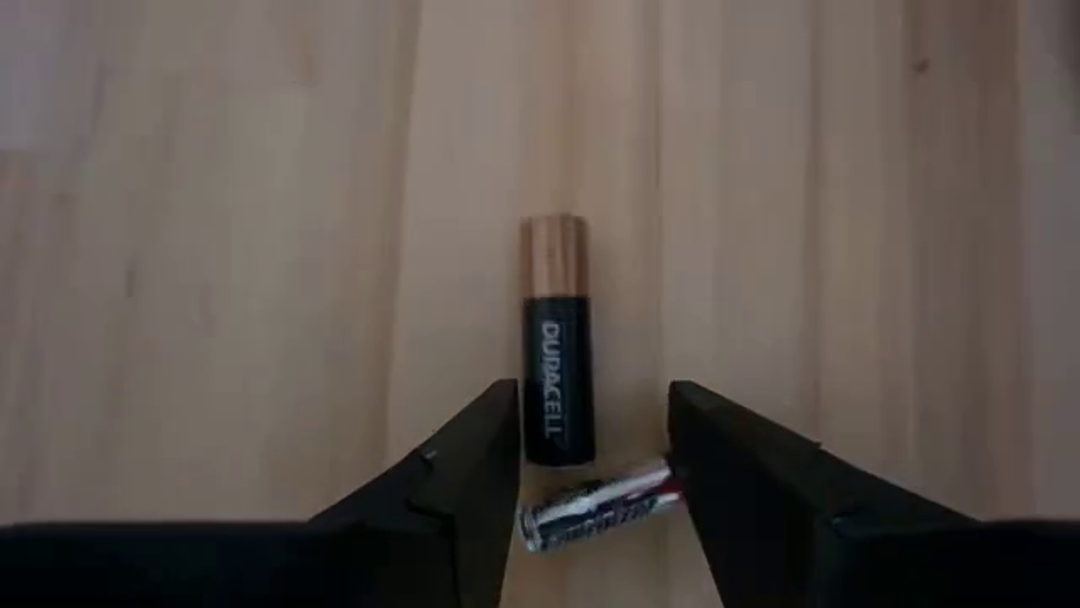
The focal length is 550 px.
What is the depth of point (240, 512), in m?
0.106
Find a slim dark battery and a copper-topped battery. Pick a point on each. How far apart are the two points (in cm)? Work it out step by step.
Slim dark battery: pixel (557, 411), depth ≈ 10.0 cm
Copper-topped battery: pixel (552, 233), depth ≈ 10.8 cm
Offset across the image ≈ 3.3 cm
Depth offset = 10.8 − 10.0 = 0.8 cm
Total distance = √(offset across the image² + depth offset²) = √(3.3² + 0.8²) = 3.4 cm
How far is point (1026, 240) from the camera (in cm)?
12.4
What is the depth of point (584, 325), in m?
0.105
